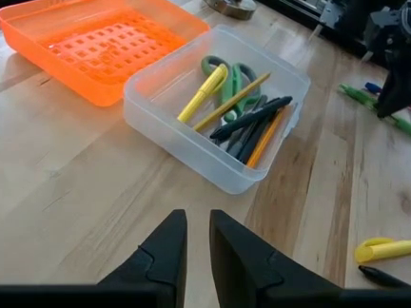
(1) Does the orange tray at (x=96, y=42) appear on the left or right relative to the tool tip?
Solution: left
(2) Does the yellow marker at (x=202, y=94) appear on the left or right relative to the tool tip?
Solution: right
(3) In the tool frame, what's the up-or-down component of the offset to the yellow marker at (x=202, y=94) from the tool axis, in centimeters?
Solution: 2.4 up
(4) How big a vertical shift, in the tool frame, aims the gripper at the orange tray at (x=96, y=42), in centimeters?
Solution: 7.5 up
